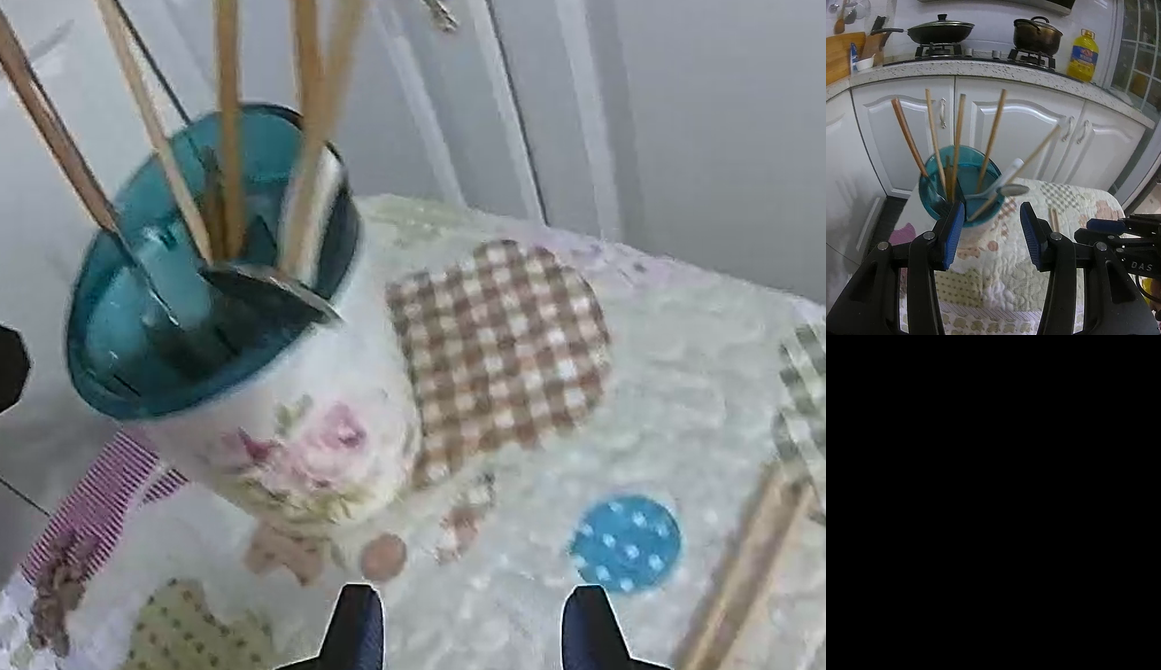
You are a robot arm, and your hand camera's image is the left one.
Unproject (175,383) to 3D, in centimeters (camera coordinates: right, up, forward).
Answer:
(-9.1, -1.7, 26.1)

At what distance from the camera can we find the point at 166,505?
1.083 ft

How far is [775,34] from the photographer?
382mm

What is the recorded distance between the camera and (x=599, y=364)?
300 mm

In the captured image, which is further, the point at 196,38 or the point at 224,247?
the point at 196,38

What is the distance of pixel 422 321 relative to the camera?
0.35 meters

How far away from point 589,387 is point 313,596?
0.477ft

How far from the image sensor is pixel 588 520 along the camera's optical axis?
256 mm

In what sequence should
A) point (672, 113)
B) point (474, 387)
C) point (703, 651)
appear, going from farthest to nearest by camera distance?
point (672, 113)
point (474, 387)
point (703, 651)

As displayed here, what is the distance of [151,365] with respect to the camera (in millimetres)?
264

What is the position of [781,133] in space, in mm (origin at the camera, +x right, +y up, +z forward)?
(253, 150, 437)

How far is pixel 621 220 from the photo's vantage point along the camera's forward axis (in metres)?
0.60

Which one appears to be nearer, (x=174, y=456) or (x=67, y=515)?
(x=174, y=456)

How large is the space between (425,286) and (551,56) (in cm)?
24.9

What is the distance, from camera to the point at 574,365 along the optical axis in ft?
1.00

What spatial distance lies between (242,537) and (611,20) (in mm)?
402

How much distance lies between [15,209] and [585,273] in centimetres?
60.4

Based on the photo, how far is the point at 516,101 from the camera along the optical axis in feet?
1.82

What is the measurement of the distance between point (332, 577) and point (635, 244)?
444 mm

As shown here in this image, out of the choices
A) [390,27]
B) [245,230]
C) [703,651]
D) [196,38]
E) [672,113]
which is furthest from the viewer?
[196,38]

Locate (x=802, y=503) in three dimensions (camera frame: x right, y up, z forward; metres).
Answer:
(0.145, -0.060, 0.230)

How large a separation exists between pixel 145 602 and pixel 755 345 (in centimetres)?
29.8

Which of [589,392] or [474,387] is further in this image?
[474,387]
